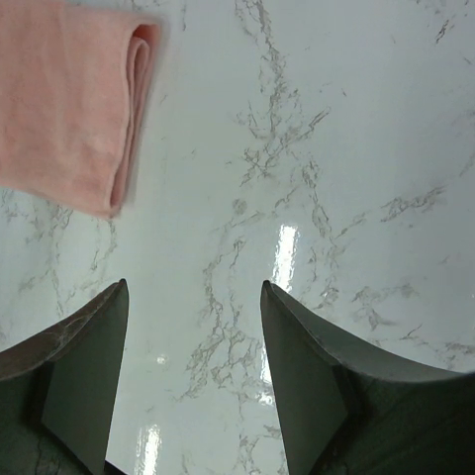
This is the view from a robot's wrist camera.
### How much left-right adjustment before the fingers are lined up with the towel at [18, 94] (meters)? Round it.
From here, 0.19 m to the left.

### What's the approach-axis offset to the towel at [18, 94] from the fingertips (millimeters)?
309 mm or so.

